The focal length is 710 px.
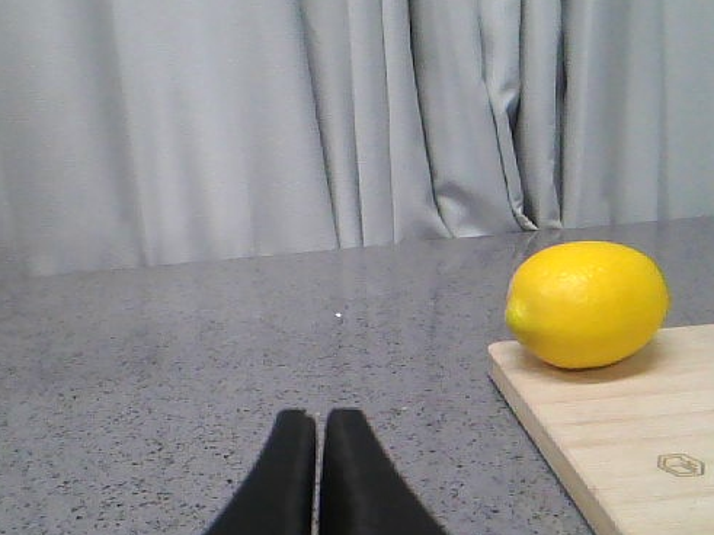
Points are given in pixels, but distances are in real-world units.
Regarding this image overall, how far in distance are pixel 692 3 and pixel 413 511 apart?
801mm

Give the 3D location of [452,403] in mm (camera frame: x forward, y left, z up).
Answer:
(395, -52, -74)

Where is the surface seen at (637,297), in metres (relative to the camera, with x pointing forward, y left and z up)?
(0.358, -0.136, -0.014)

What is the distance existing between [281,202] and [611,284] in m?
0.42

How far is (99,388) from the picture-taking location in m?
0.44

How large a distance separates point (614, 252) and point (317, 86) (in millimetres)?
415

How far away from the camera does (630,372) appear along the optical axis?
1.237ft

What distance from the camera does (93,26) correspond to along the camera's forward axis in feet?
2.18

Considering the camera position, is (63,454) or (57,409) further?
(57,409)

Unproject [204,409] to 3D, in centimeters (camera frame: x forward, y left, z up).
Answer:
(40.4, 8.7, -8.0)

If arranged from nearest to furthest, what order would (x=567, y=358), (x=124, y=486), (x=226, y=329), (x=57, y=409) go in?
1. (x=124, y=486)
2. (x=567, y=358)
3. (x=57, y=409)
4. (x=226, y=329)

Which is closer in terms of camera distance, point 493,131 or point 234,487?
point 234,487

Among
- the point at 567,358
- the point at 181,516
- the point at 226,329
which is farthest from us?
the point at 226,329

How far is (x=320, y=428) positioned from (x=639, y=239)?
18.28 inches

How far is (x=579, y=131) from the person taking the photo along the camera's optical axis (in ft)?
2.38

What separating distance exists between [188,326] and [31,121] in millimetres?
290

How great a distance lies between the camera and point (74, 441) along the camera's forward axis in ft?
1.24

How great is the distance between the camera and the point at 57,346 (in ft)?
1.69

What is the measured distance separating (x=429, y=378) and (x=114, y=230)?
0.42 m

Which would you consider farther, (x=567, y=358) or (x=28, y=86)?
(x=28, y=86)

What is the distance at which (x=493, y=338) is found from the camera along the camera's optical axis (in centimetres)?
48.0

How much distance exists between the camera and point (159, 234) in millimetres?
725

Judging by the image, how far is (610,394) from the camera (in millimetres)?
356
